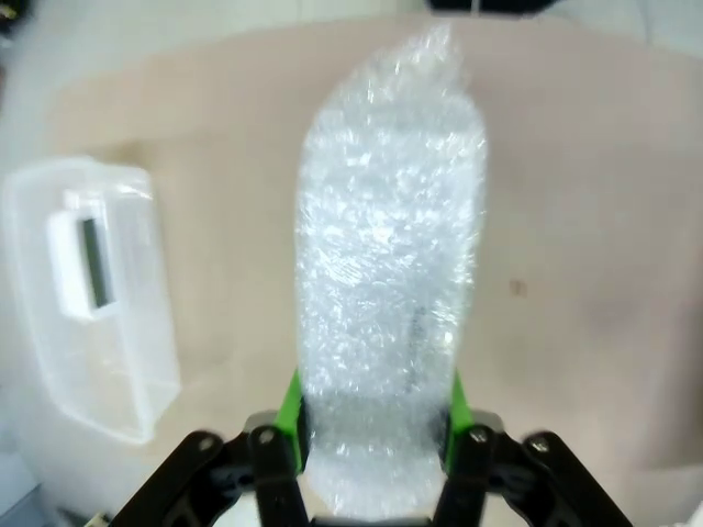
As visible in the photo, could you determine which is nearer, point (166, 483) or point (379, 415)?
point (166, 483)

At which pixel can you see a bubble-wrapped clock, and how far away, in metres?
(390, 331), 0.114 metres

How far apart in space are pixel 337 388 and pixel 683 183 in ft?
1.20

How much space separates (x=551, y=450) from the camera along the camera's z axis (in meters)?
0.09

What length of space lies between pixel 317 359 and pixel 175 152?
35.5cm

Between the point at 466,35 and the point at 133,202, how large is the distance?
35.5cm

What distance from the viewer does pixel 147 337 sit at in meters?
0.40

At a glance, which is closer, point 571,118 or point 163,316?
point 571,118

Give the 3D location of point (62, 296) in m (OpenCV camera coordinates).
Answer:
(-0.357, 0.030, 0.398)

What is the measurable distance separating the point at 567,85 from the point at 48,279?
2.053ft

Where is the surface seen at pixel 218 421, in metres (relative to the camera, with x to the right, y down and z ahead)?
(-0.175, 0.195, 0.476)

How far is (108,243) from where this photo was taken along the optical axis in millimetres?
318

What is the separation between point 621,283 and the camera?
311mm

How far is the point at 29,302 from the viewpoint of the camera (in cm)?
38.8

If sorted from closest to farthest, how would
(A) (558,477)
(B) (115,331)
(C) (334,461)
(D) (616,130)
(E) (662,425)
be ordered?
1. (A) (558,477)
2. (C) (334,461)
3. (D) (616,130)
4. (E) (662,425)
5. (B) (115,331)

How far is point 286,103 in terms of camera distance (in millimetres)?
343

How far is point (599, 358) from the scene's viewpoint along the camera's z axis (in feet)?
1.10

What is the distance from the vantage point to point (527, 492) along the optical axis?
8.7cm
